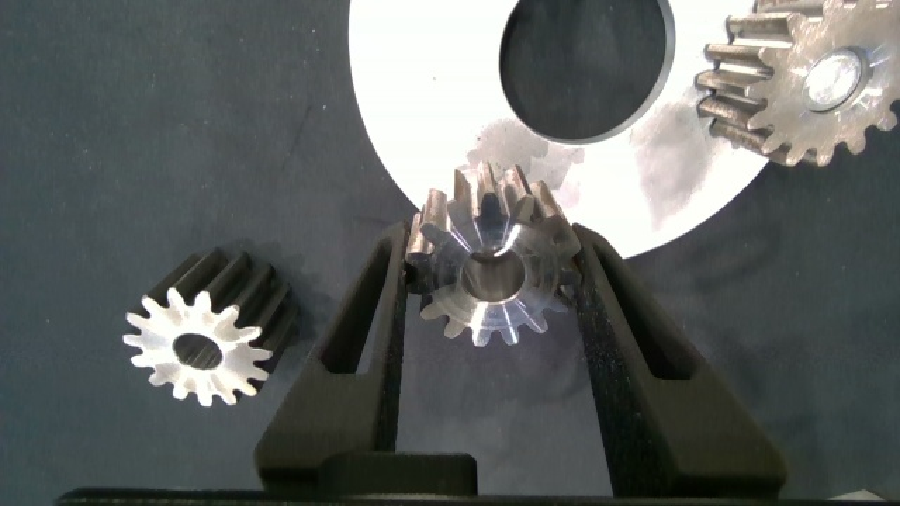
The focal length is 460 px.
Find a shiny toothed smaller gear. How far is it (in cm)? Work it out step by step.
Location: (214, 318)
Edge pixels: (173, 389), (248, 255)
Size in the image = √((248 - 173)² + (389 - 255)²) = 154 px
Actual size ≈ 5.3 cm
Distance from the camera = focal length · actual size / size in the image = 460 · 5.3 / 154 = 15.8 cm
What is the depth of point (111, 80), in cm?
14.3
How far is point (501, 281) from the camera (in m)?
0.112
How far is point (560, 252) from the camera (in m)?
0.107
